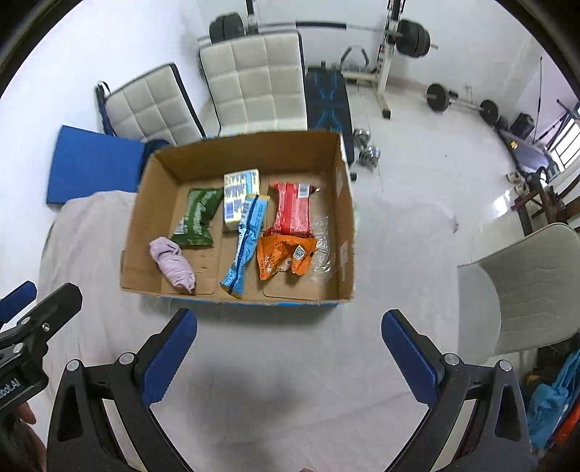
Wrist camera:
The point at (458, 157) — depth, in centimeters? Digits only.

125.0

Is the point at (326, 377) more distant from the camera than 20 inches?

No

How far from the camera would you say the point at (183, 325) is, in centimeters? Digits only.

9.5

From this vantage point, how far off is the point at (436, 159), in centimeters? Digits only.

124.3

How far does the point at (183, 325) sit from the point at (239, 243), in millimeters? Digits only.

232

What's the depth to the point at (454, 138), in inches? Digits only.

51.7

